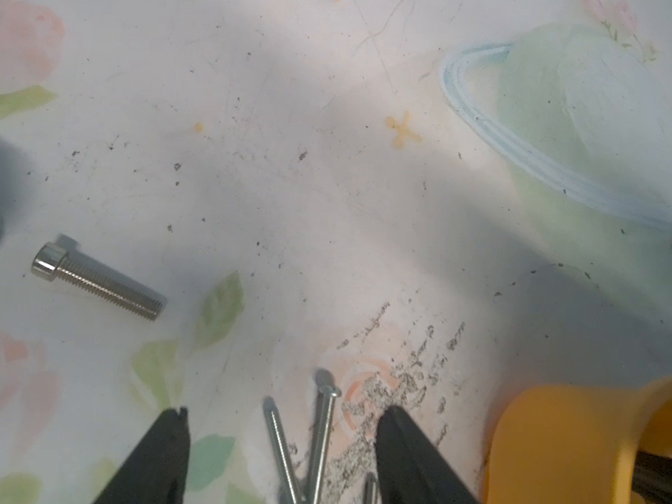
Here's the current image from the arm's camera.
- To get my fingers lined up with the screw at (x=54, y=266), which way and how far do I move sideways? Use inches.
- 3.2in left
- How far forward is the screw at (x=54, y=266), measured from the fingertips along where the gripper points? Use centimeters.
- 5.0cm
